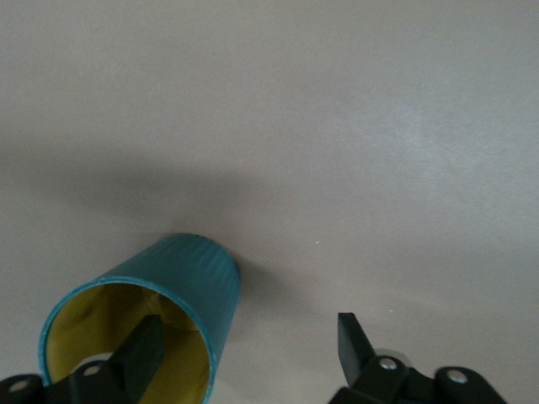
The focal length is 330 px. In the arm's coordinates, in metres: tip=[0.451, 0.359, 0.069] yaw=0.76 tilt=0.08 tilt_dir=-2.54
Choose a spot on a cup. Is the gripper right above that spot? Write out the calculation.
Cup: at (199, 278)
Going straight down, the gripper lands at: (262, 279)
Gap right in the picture: about -0.028 m
Gap up in the picture: about 0.020 m
Picture right, in the arm's axes = (cos(yaw), sin(yaw)) = (cos(0.76), sin(0.76)) = (0.725, 0.689)
Picture up, in the arm's axes = (-sin(yaw), cos(yaw)) = (-0.689, 0.725)
Move = gap right * picture right + gap up * picture up = -0.028 * (0.725, 0.689) + 0.020 * (-0.689, 0.725) = (-0.034, -0.005) m
New position = tip + move = (0.451, 0.359) + (-0.034, -0.005) = (0.417, 0.354) m
Distance to move = sqrt((-0.034)^2 + (-0.005)^2) = 0.034 m
Lined up (within 0.02 m)? 0.034 >= 0.02, so no
